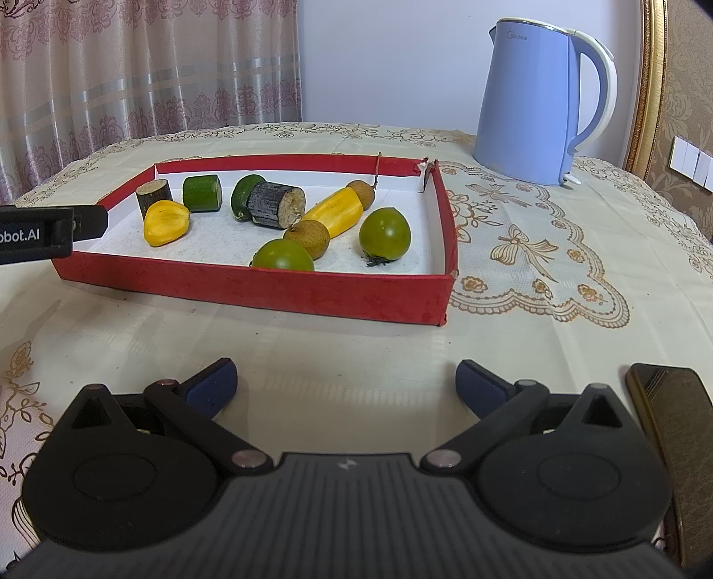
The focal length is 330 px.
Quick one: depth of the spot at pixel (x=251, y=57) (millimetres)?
I'd estimate 1042 millimetres.
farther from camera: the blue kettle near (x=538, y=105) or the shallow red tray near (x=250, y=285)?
Farther: the blue kettle
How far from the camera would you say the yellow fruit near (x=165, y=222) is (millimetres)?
I'd say 243 millimetres.
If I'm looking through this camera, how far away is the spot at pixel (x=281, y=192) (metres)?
0.25 metres from the camera.
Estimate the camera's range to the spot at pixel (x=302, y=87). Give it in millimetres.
1241 millimetres or so.
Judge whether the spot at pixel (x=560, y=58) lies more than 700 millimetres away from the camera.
no
